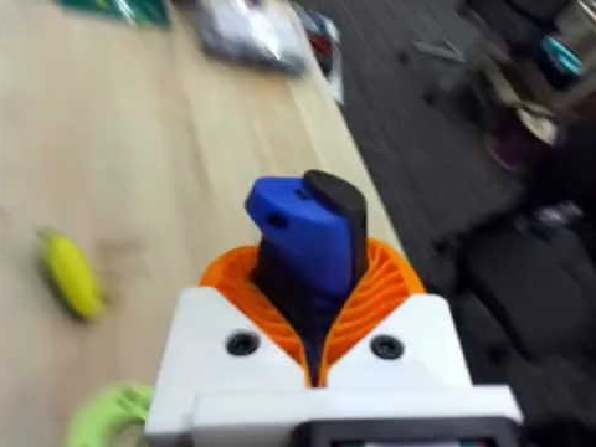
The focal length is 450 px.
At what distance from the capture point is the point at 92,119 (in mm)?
548

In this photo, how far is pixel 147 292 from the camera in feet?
1.53

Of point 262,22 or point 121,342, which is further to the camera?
point 262,22

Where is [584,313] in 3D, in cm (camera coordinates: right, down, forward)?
(87.2, 27.5, 138.4)

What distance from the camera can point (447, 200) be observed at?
2326 millimetres

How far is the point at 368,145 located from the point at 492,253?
3.304ft

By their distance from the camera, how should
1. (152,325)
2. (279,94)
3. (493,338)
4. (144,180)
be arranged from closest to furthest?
1. (152,325)
2. (144,180)
3. (279,94)
4. (493,338)

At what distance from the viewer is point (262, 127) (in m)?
0.68

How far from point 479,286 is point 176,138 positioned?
108.3cm

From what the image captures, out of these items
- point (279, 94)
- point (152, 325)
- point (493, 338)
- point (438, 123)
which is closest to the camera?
point (152, 325)

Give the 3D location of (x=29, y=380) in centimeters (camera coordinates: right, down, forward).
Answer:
(-22.3, 13.1, 38.0)

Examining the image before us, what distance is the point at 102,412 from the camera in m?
0.37

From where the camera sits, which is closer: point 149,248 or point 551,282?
point 149,248

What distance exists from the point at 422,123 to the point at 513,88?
78.4 centimetres

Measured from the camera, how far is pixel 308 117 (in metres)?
0.75

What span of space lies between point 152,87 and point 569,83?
333.3cm

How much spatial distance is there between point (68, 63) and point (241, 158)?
24.7 cm

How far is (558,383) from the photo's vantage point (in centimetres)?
197.1

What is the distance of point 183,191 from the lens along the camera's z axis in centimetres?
55.5

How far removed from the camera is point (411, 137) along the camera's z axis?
2.48 meters

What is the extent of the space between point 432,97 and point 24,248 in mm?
2775

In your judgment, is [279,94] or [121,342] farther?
[279,94]

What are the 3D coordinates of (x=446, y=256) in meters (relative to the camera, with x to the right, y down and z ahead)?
(0.679, 0.151, 2.081)
